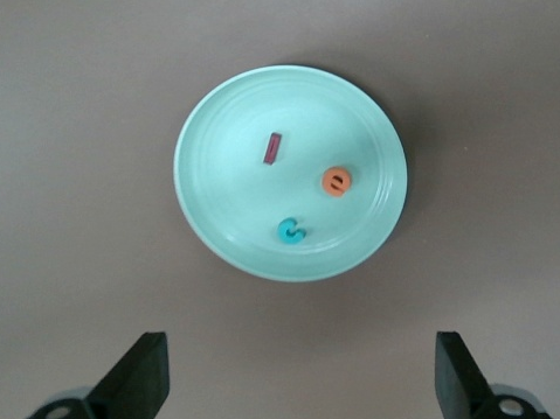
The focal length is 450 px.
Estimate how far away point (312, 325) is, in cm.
46.5
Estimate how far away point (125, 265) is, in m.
0.446
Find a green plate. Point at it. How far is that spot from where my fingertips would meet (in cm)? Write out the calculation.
Where the fingertips would meet: at (303, 341), depth ≈ 16.4 cm
Green plate: at (236, 197), depth ≈ 40.8 cm
Ahead = object depth - fingertip depth = 40.8 - 16.4 = 24.4 cm
Right of the fingertips ≈ -7.6 cm
Down from the fingertips ≈ -3.8 cm
Straight-line distance = √(ahead² + right² + down²) = √(24.4² + (-7.6)² + (-3.8)²) = 25.8 cm
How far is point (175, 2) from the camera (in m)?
0.359
